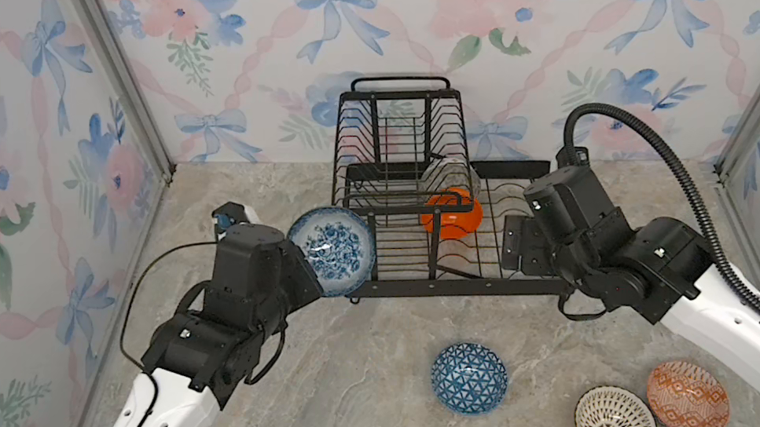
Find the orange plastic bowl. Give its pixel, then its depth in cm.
(454, 225), 109.0 cm
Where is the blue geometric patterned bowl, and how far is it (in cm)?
(471, 379), 92.2 cm
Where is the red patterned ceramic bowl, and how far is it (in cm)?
(685, 399), 90.2 cm
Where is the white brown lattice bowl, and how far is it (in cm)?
(618, 425), 87.2 cm
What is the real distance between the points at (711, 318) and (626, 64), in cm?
72.7
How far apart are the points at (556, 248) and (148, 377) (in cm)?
40.9
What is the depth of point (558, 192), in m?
0.54
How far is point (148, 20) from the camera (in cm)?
100.4
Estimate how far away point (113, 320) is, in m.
1.06
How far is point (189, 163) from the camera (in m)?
1.25
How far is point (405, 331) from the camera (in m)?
0.99
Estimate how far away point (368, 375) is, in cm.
93.8
